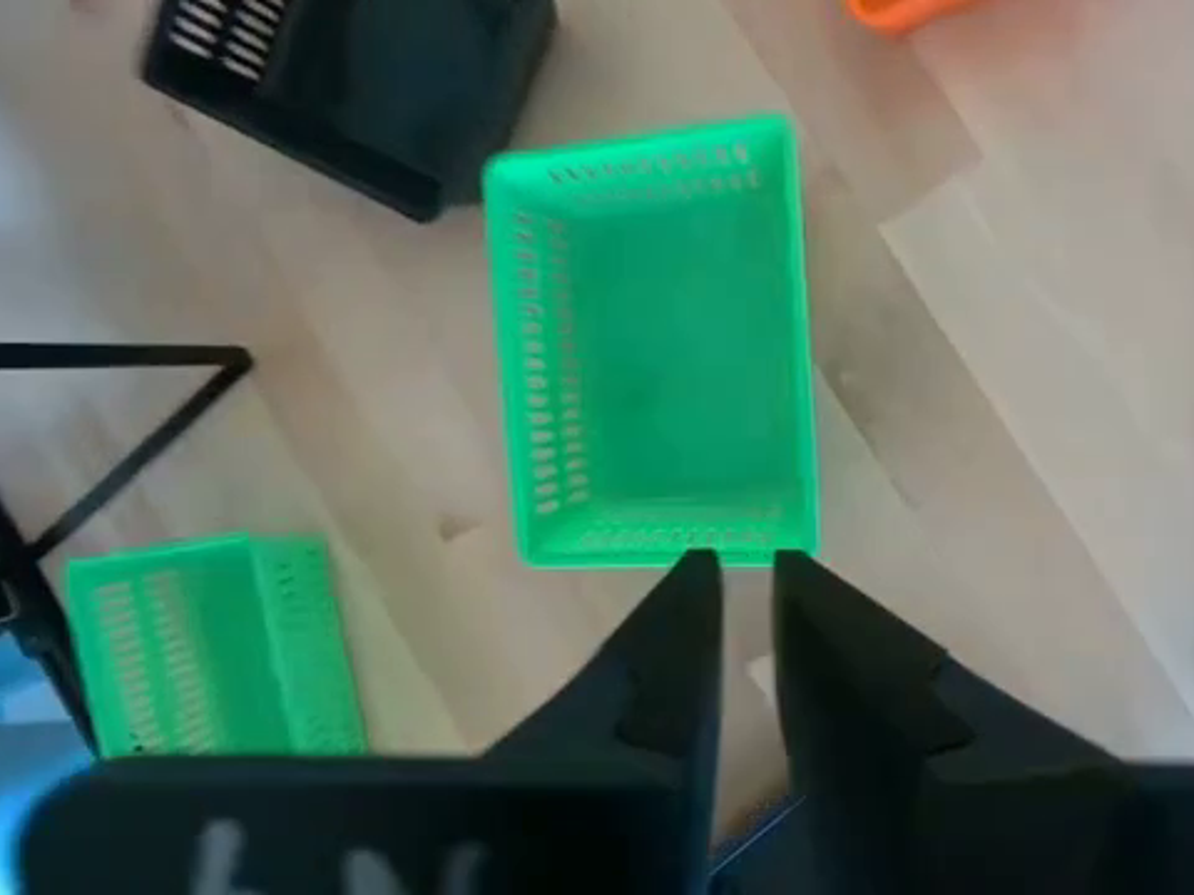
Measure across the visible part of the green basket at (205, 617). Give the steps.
True size ≈ 11.9 cm
Opposite edges: (83, 676), (341, 636)
Apparent size = √((341 - 83)² + (676 - 636)²) = 261 px
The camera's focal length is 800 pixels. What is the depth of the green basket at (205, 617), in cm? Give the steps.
Distance from the camera = focal length · true size / apparent size = 800 · 11.9 / 261 = 36.5 cm
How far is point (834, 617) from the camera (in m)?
0.08
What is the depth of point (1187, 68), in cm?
27.8
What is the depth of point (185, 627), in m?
0.40
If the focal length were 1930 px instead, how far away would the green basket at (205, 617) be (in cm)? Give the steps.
Distance from the camera = focal length · true size / apparent size = 1930 · 11.9 / 261 = 88.0 cm
